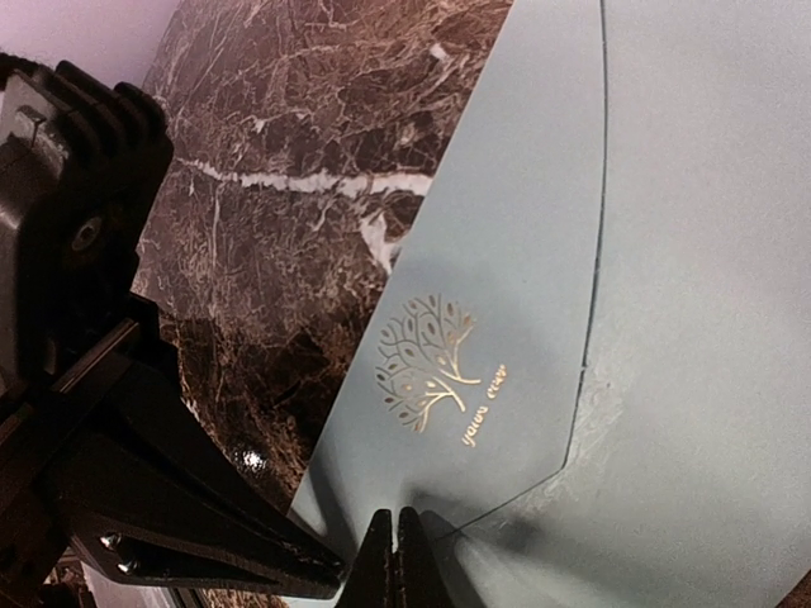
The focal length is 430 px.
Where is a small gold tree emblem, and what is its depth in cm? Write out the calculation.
Location: (418, 374)
Edge pixels: (419, 298), (430, 407)
Size in the image = √((430 − 419)² + (407 − 298)²) = 110 px
Actual size ≈ 2.6 cm
Depth = focal length × actual size ÷ size in the image = 430 × 2.6 ÷ 110 = 10.2 cm
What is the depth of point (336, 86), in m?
0.14
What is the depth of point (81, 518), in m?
0.07
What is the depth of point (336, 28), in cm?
14.1
